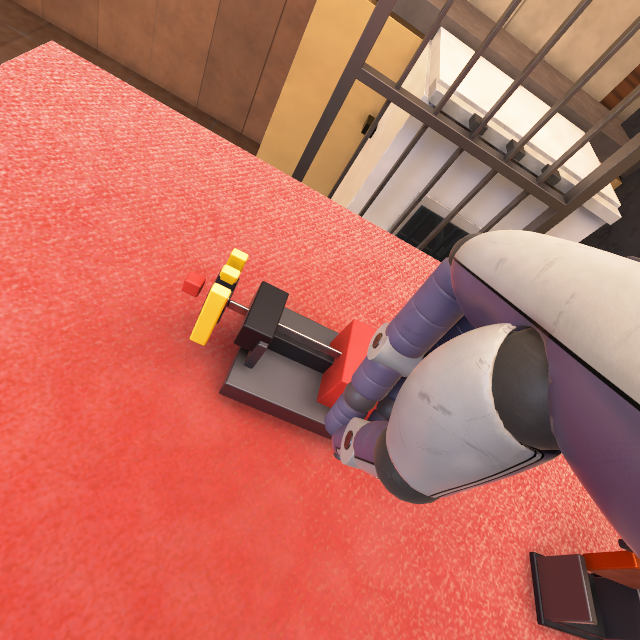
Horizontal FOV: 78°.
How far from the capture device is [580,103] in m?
1.344

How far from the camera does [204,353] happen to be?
0.415 metres

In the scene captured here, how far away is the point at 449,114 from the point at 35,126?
0.800 meters

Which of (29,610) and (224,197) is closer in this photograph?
(29,610)

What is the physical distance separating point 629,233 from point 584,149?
31.9 centimetres

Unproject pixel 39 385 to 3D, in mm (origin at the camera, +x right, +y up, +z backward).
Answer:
(-238, -55, -333)

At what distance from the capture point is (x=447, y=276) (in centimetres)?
13.4

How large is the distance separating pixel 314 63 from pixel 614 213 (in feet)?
3.242

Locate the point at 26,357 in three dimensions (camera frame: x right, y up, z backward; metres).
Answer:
(-0.253, -0.032, -0.339)

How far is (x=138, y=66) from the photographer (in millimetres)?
1825

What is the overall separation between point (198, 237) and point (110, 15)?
185.6 centimetres

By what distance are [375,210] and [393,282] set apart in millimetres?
598

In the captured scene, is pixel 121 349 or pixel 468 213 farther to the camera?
pixel 468 213

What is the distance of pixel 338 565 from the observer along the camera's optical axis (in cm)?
36.5

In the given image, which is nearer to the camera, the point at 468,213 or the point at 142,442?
the point at 142,442

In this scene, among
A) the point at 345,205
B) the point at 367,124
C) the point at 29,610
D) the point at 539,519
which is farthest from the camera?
the point at 367,124

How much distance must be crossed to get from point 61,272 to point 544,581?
2.011ft

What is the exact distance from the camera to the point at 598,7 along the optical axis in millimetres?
1360

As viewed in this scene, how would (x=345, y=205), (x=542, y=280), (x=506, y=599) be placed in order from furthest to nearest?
(x=345, y=205), (x=506, y=599), (x=542, y=280)

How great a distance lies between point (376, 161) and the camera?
106.7 centimetres

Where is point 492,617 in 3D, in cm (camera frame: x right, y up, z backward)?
(17.8, -30.7, -40.6)

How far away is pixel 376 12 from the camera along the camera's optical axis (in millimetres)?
734

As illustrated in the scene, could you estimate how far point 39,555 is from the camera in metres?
0.279
